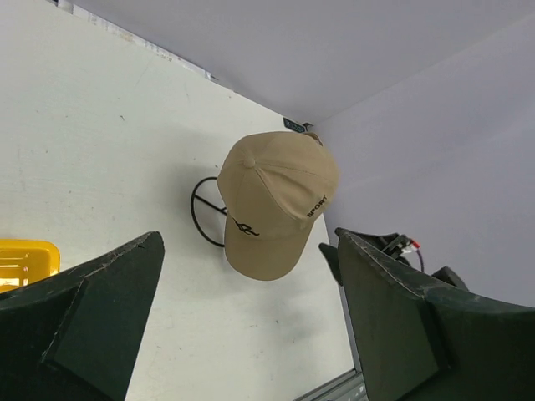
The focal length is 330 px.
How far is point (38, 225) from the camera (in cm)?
41.7
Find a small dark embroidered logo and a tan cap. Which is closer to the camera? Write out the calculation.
Small dark embroidered logo: at (246, 229), depth ≈ 52.1 cm
Tan cap: at (279, 177), depth ≈ 47.1 cm
Compare the depths: 47.1 < 52.1
Closer: tan cap
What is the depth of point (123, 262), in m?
0.109
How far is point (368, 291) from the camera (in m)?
0.107
